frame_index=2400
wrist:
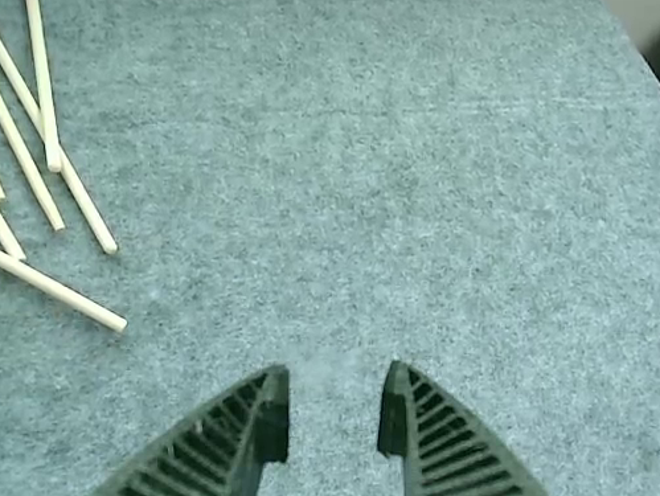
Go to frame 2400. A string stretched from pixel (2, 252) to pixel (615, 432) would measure 30.3 cm.
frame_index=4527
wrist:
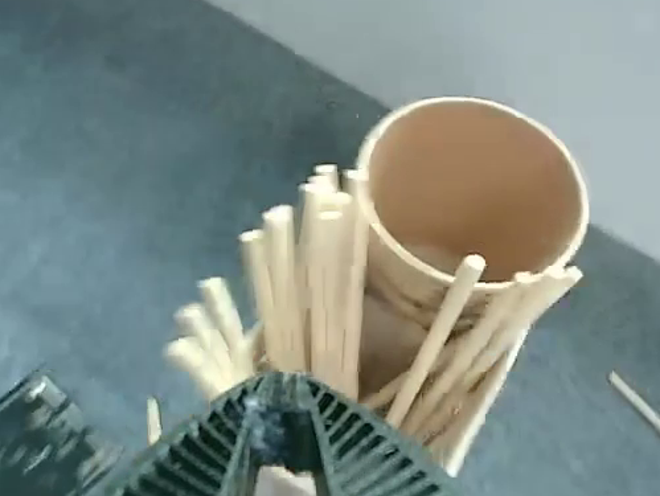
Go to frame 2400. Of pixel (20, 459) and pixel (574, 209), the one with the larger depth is pixel (574, 209).
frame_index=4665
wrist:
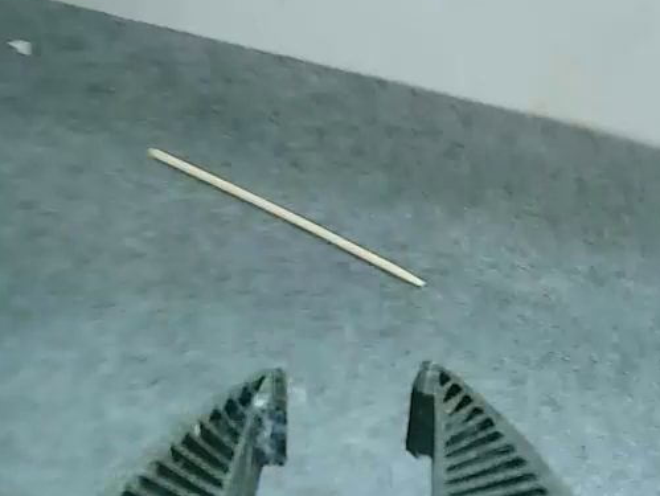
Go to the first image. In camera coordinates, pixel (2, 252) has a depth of 25.0 cm.
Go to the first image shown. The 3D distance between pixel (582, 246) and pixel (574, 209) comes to 2.7 cm.
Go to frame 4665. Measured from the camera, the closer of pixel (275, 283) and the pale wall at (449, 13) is pixel (275, 283).
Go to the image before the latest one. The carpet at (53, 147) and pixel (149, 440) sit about 22.9 cm from each other.
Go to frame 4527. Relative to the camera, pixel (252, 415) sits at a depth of 11.0 cm.
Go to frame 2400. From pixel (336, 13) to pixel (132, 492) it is 36.3 cm.
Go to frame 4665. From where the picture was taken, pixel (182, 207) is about 37.1 cm away.
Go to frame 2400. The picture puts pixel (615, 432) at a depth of 30.5 cm.
